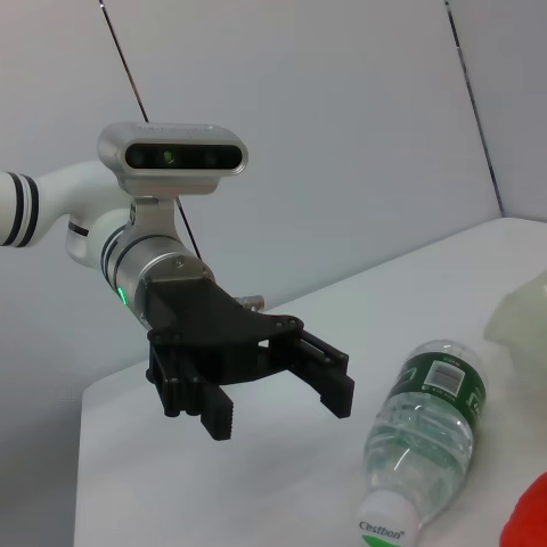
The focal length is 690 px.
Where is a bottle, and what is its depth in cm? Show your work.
Location: (421, 433)
Edge pixels: (370, 431), (471, 462)
Span in pixels = √((471 − 370)² + (462 − 431)²) = 106 px
Real span ≈ 6.1 cm
Distance = focal length × real span ÷ span in pixels = 690 × 6.1 ÷ 106 = 39.7 cm
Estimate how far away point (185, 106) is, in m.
0.847
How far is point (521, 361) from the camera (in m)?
0.488
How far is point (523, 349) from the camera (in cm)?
49.3
